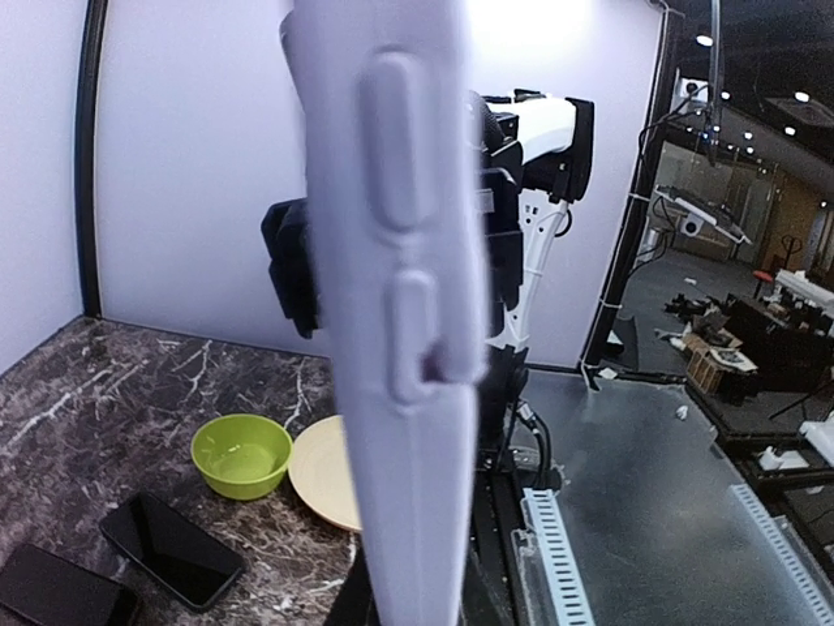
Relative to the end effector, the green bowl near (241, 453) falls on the left.
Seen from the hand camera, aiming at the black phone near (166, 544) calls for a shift down.
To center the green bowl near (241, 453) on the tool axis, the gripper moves 8 inches to the left and 10 inches down.
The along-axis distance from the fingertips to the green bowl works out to 12 inches.
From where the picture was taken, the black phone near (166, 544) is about 14 inches away.
